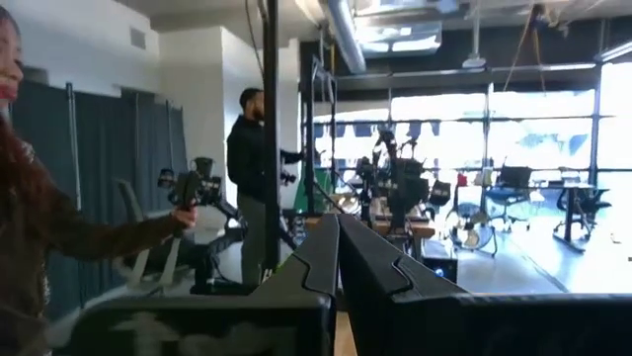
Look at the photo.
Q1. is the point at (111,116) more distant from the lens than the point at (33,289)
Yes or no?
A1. Yes.

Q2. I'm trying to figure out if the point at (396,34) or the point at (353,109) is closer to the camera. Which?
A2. The point at (396,34).

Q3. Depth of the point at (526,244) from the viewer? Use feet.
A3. 12.9 ft.

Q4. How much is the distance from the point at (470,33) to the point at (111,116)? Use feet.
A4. 15.0 ft.

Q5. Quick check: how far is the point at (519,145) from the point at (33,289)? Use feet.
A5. 16.7 ft.

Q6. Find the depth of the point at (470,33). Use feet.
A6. 14.7 ft.

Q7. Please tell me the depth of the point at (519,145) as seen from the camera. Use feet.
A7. 14.4 ft.

